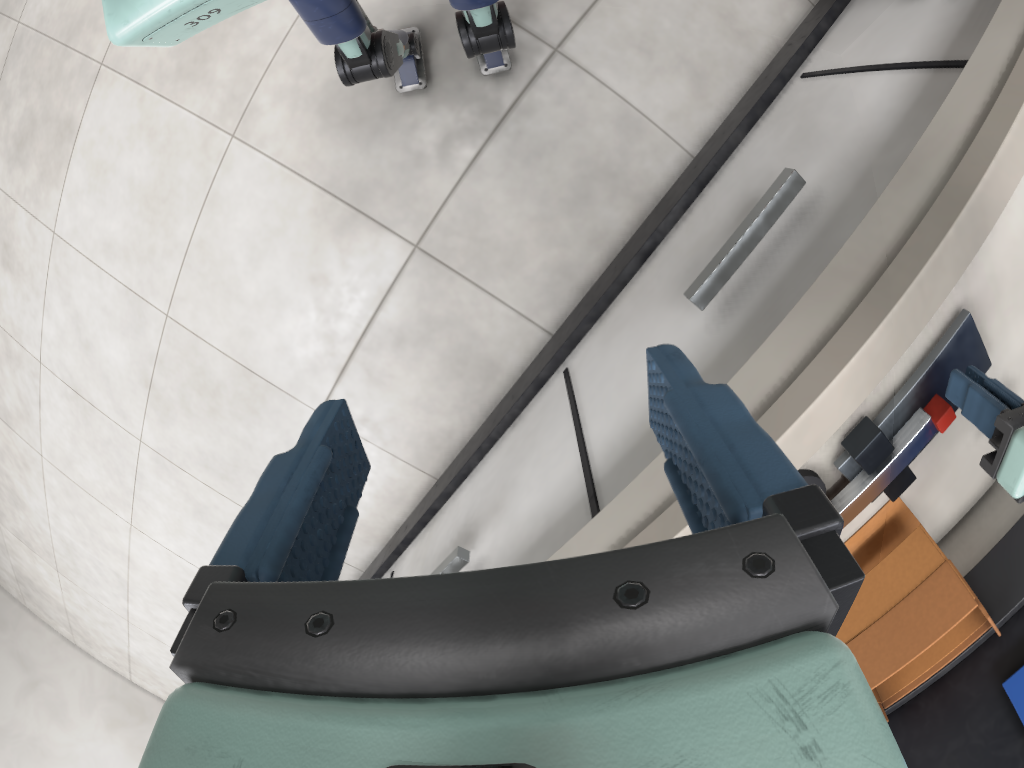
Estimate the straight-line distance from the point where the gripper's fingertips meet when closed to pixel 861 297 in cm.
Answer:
40.5

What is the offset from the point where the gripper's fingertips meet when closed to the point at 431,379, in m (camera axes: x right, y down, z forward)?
(-0.222, -0.021, 1.200)

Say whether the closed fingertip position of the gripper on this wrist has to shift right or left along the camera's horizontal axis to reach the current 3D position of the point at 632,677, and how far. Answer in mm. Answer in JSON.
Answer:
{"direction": "right", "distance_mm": 18}

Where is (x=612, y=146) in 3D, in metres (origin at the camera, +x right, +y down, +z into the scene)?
(0.241, -0.570, 1.056)

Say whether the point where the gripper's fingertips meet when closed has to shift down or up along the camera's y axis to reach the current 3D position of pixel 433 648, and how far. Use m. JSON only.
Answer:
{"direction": "down", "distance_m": 0.025}

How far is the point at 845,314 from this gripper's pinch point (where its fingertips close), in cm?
39.7

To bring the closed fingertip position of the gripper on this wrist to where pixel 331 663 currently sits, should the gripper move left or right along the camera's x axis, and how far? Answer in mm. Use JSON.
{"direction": "left", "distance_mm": 20}

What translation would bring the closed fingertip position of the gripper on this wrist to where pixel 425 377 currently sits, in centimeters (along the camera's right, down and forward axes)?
(-23.9, -2.7, 119.7)

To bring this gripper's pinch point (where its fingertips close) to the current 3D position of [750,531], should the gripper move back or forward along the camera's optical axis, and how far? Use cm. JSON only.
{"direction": "back", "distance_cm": 9.2}

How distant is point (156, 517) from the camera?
166.8 cm

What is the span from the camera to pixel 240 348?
1303mm

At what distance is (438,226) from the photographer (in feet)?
3.780

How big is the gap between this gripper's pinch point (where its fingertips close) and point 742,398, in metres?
0.392

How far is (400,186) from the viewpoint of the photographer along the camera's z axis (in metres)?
1.102

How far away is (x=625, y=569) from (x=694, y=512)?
57 mm

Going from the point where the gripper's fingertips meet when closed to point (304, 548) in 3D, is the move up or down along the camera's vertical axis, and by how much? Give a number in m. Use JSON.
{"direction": "down", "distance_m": 0.031}

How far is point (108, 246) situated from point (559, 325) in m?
1.441

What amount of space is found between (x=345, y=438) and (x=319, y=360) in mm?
1284

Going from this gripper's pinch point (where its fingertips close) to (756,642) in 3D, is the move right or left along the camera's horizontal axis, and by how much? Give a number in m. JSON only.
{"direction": "right", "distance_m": 0.033}

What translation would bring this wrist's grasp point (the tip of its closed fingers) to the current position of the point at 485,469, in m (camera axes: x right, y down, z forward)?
(-0.065, 0.215, 1.103)
